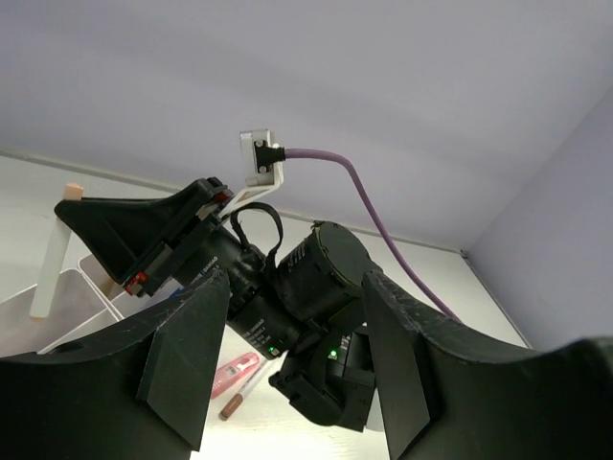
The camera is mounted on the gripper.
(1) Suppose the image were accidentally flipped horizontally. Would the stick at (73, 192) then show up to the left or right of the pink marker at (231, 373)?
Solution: right
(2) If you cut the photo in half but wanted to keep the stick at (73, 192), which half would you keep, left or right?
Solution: left
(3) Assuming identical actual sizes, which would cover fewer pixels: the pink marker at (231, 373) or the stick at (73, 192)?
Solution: the pink marker
